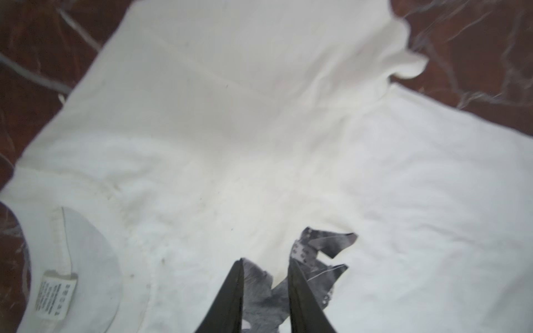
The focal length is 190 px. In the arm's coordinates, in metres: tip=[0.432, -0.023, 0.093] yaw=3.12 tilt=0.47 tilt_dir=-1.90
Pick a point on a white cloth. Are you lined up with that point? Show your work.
White cloth: at (234, 130)
Going straight down, the gripper lands at: (250, 223)
Gap right in the image ≈ -0.015 m
Gap up in the image ≈ 0.080 m
Image right, in the arm's axes = (cos(yaw), sin(yaw)) = (cos(3.12), sin(3.12)) = (-1.000, 0.022)
Image up, in the arm's axes = (-sin(yaw), cos(yaw)) = (-0.022, -1.000)
Move = gap right × image right + gap up × image up = -0.015 × (-1.000, 0.022) + 0.080 × (-0.022, -1.000) = (0.013, -0.080) m
Goal = tip + move = (0.432, -0.023) + (0.013, -0.080) = (0.445, -0.103) m
Length of the move = √(0.013² + (-0.080)²) = 0.081 m
Lined up (within 0.02 m)? 0.081 ≥ 0.02, so no
